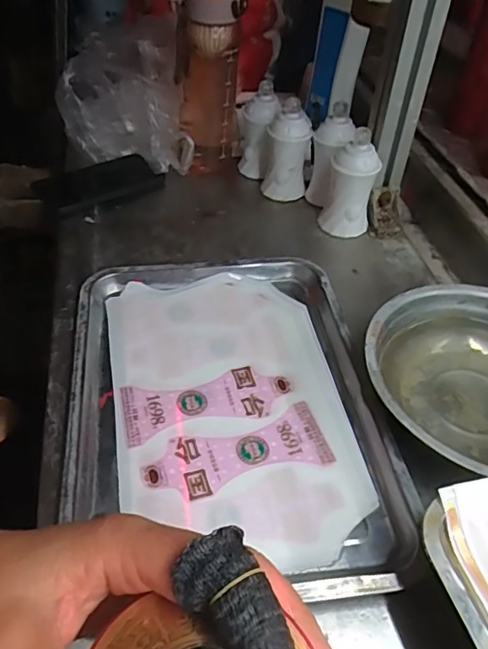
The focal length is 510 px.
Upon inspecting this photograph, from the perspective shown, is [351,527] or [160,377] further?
[160,377]

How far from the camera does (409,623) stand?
1.062ft

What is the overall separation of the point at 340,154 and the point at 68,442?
43.3 centimetres

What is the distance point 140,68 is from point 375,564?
0.69m

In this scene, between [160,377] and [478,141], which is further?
[478,141]

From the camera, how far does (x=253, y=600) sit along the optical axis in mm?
154

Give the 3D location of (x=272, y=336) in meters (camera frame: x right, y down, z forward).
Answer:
(0.027, 0.012, 0.501)

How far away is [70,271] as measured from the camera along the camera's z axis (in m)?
0.56

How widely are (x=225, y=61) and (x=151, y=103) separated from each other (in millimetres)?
108

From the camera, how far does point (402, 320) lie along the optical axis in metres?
0.49

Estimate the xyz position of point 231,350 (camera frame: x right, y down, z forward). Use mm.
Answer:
(-13, 25, 490)

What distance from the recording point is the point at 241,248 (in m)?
0.61

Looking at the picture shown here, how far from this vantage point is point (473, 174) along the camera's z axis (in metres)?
0.68

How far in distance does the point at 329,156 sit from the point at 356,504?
42.3 centimetres

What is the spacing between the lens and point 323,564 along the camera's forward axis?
1.157 feet

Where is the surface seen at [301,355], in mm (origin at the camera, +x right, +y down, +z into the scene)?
(54, 30, 487)

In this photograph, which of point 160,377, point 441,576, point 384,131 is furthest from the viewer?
point 384,131

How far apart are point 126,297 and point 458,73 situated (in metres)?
0.58

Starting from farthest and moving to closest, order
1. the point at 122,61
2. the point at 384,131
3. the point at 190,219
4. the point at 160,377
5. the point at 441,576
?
the point at 122,61 > the point at 190,219 > the point at 384,131 > the point at 160,377 > the point at 441,576

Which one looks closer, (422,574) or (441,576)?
(441,576)

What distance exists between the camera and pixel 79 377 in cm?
43.3

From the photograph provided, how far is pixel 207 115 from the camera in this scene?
712 millimetres

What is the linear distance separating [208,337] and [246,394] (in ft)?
0.25
